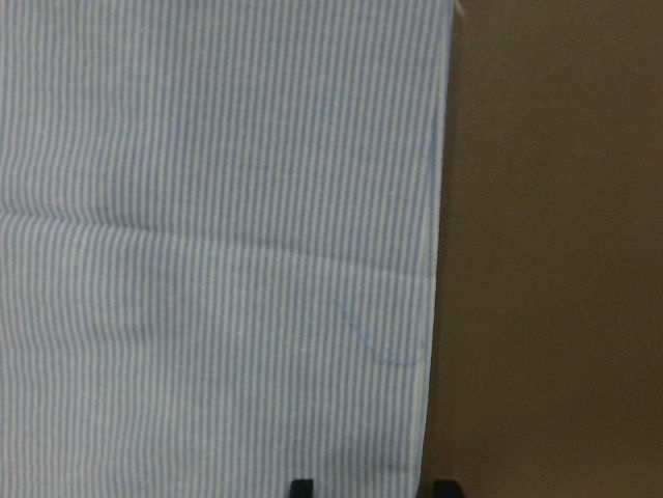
Q: Find the distance between the surface at (67, 64) and the camera.
1: 27.6 centimeters
2: 14.5 centimeters
A: 2: 14.5 centimeters
Q: distance from camera to the surface at (46, 302)?
1: 8.8 centimeters
2: 15.3 centimeters
A: 2: 15.3 centimeters
Q: Can you tell how far the surface at (384, 32) is from the camera?
1: 8.8 centimeters
2: 14.0 centimeters
A: 2: 14.0 centimeters
Q: distance camera the surface at (364, 285)
1: 51.5 centimeters
2: 27.7 centimeters
3: 95.9 centimeters
4: 14.9 centimeters
A: 4: 14.9 centimeters
